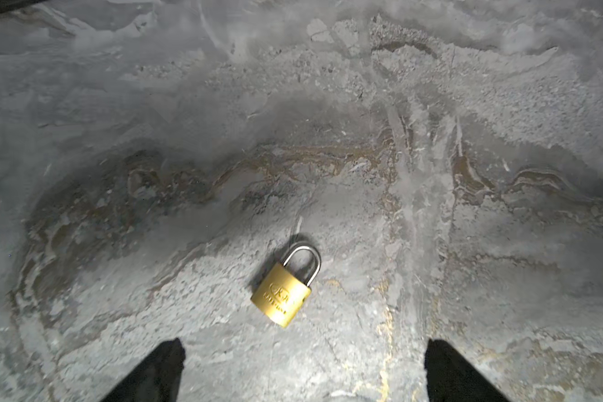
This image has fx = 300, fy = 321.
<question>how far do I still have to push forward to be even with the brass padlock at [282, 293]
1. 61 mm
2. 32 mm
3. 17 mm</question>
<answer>1</answer>
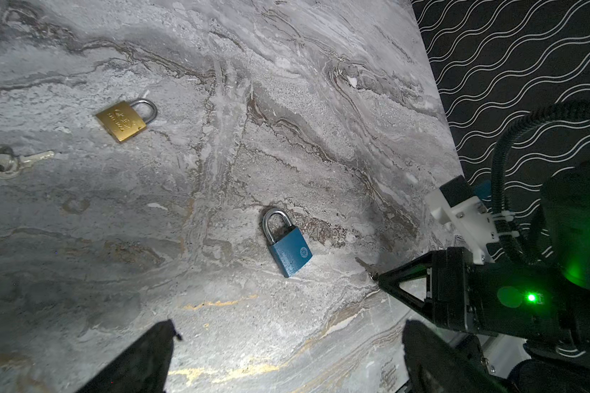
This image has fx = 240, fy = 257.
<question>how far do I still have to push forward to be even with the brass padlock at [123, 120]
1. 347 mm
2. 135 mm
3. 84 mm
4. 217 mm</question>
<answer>2</answer>
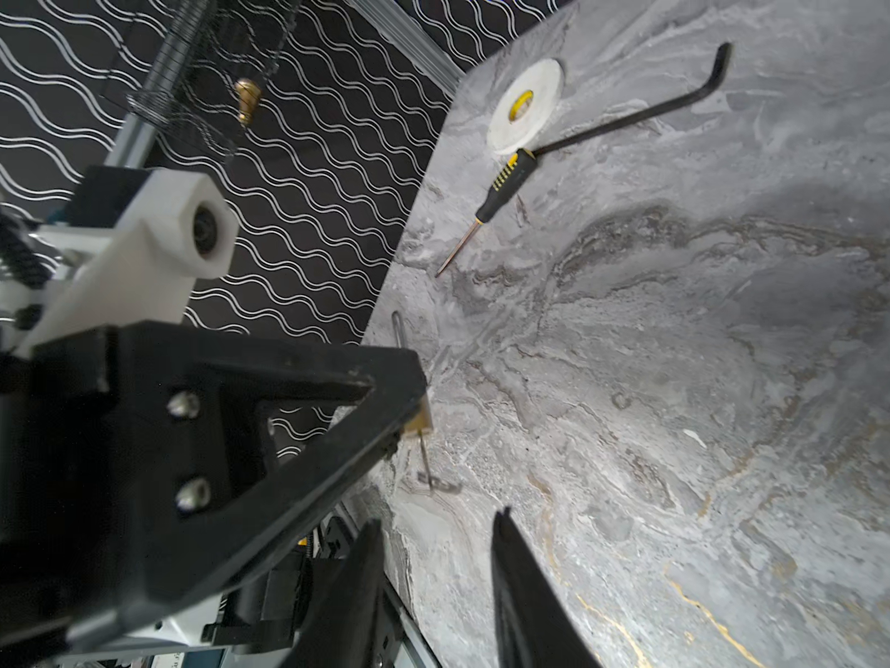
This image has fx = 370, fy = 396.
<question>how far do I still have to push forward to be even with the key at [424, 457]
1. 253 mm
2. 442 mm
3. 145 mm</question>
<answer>1</answer>
